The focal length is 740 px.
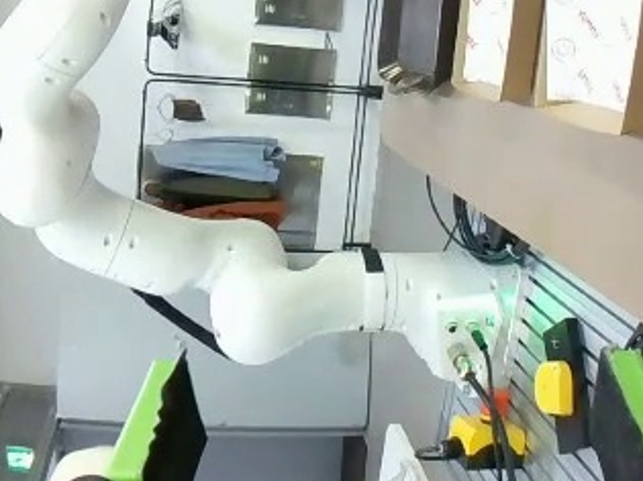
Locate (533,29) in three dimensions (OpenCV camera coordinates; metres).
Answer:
(0.180, -0.179, 0.594)

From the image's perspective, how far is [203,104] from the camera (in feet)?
13.74

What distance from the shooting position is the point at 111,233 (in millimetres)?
851

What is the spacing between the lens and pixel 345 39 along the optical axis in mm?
4209

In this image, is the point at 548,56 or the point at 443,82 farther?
the point at 443,82

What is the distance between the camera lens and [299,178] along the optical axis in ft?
14.23

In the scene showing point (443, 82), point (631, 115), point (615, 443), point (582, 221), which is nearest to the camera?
point (615, 443)

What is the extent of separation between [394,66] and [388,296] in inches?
13.00

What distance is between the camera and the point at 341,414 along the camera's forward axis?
451.2cm

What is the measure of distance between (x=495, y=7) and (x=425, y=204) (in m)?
2.94

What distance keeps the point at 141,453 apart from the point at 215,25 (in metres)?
4.22

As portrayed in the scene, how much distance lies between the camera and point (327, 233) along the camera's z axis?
4.42 metres

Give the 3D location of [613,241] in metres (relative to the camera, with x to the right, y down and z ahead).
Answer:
(0.198, 0.003, 0.478)

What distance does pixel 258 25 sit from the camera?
13.539 feet

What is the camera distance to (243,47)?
414.9 centimetres

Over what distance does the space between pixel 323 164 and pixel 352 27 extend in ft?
2.70

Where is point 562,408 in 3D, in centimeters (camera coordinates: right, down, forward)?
(25.7, 18.7, 76.2)

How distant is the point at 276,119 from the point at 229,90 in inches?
12.59

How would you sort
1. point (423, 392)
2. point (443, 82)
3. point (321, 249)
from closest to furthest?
point (443, 82) → point (423, 392) → point (321, 249)

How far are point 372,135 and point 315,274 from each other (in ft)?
11.32

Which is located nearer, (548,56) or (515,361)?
(548,56)

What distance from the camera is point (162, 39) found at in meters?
4.08

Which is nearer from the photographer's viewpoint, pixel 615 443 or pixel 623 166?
pixel 615 443
